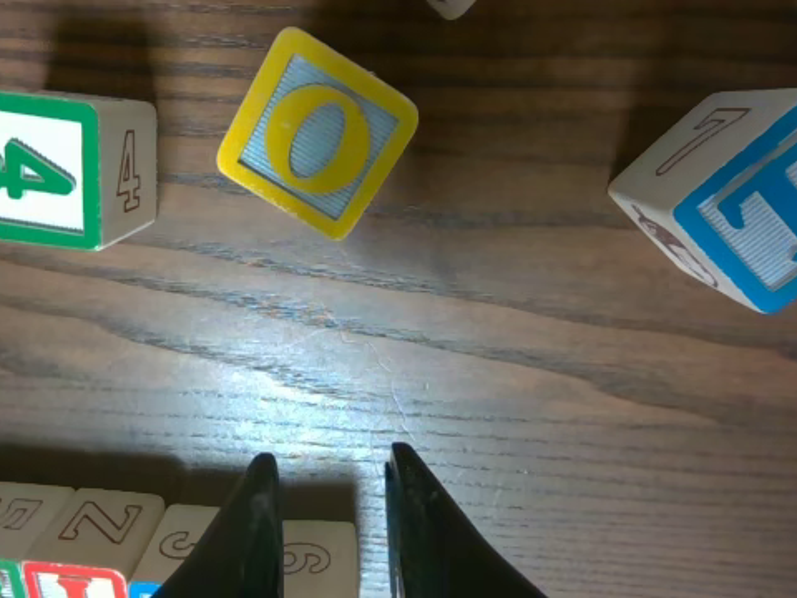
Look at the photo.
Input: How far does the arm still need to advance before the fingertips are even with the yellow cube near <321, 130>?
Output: about 3.1 centimeters
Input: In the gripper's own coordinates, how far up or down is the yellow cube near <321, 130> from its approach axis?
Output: up by 5.8 centimeters
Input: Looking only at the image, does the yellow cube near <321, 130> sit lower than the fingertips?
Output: no
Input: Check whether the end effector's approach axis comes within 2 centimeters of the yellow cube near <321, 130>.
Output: no
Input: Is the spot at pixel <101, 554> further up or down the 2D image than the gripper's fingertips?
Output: down
